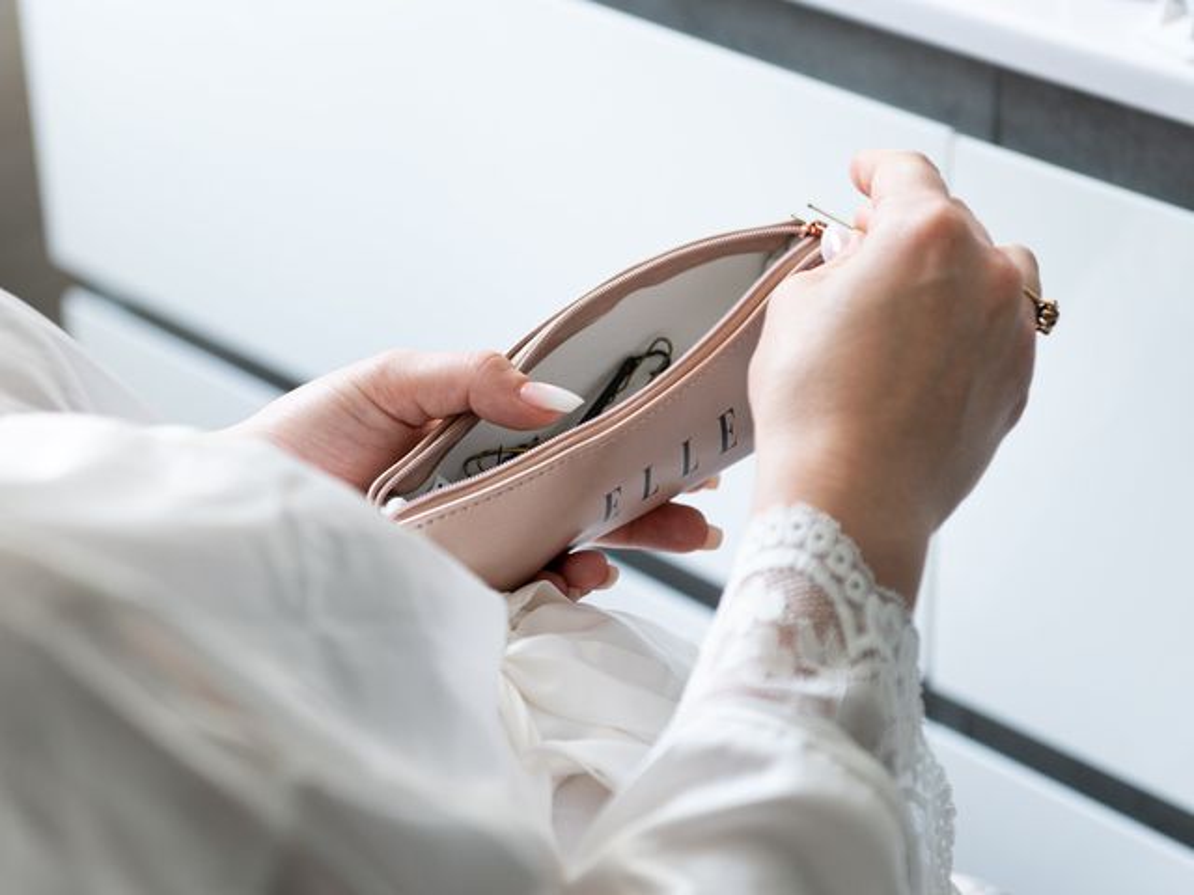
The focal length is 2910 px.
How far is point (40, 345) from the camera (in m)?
0.831
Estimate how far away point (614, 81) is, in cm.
119.7
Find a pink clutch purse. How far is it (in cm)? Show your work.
Pixel: (624, 418)
Opposite edges: (441, 545), (821, 228)
Apparent size = √((821 - 441)² + (545 - 228)²) = 495 px
Real size ≈ 15.5 cm
Depth = focal length · real size / apparent size = 2910 · 15.5 / 495 = 91.1 cm
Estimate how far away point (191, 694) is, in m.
0.626
